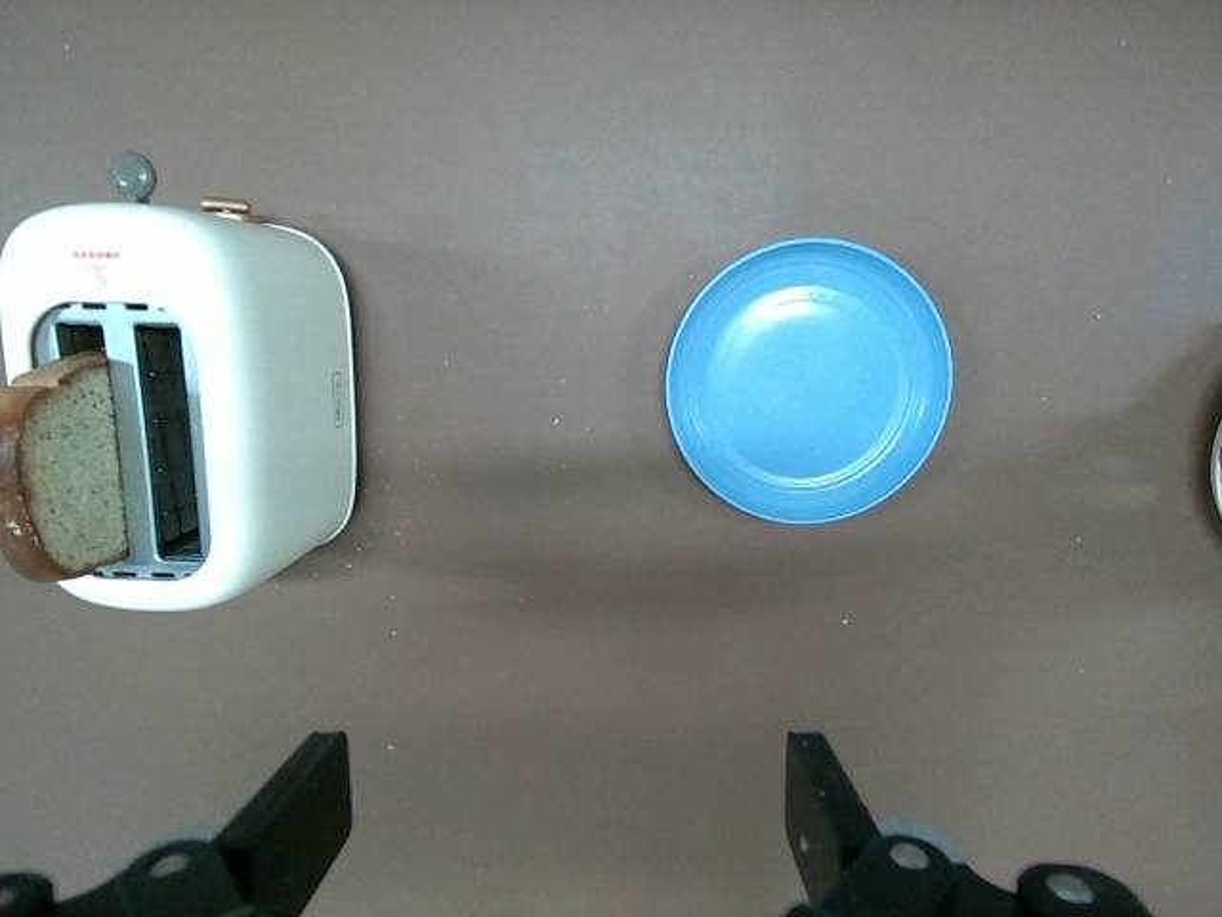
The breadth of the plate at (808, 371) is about 19.8 cm.
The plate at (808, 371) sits 52.9 cm from the camera.
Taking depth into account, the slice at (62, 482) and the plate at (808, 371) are 44.8 cm apart.
